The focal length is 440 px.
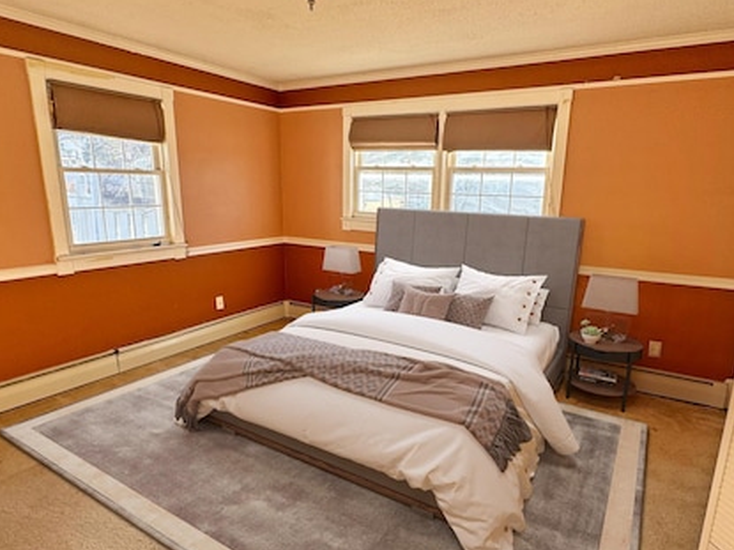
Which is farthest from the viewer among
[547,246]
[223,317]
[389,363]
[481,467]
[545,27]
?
[223,317]

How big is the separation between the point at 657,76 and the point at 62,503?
171 inches

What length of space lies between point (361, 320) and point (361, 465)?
99 centimetres

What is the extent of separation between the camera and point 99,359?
11.9 feet

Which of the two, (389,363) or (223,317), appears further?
(223,317)

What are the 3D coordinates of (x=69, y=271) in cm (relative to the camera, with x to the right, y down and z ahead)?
(-213, -1, 338)

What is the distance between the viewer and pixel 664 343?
126 inches

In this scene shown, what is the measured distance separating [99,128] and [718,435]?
480 centimetres

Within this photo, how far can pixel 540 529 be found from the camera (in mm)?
1975

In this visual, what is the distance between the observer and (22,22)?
301cm

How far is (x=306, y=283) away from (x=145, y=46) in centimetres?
261

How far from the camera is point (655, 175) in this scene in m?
3.08

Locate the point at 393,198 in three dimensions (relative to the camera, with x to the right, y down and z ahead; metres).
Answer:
(0.28, -0.74, 4.42)

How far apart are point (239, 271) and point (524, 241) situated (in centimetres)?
289

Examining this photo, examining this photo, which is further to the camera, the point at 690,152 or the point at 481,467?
the point at 690,152

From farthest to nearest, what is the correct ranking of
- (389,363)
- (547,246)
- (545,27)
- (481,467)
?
(547,246) → (545,27) → (389,363) → (481,467)

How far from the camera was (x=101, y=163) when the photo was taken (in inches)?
142

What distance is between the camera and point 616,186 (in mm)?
3234

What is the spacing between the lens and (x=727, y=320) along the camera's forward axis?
2.98 meters

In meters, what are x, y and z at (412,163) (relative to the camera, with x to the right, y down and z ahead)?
(0.46, -1.04, 4.22)

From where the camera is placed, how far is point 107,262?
359 cm

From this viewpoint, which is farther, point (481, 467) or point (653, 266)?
point (653, 266)

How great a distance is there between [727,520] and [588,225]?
219 cm
